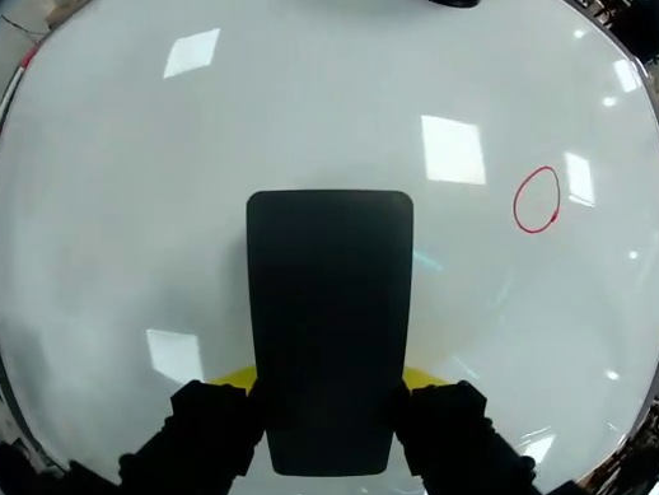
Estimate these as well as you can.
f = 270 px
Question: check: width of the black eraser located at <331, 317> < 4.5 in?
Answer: yes

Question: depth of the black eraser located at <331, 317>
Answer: Maybe 3.2 in.

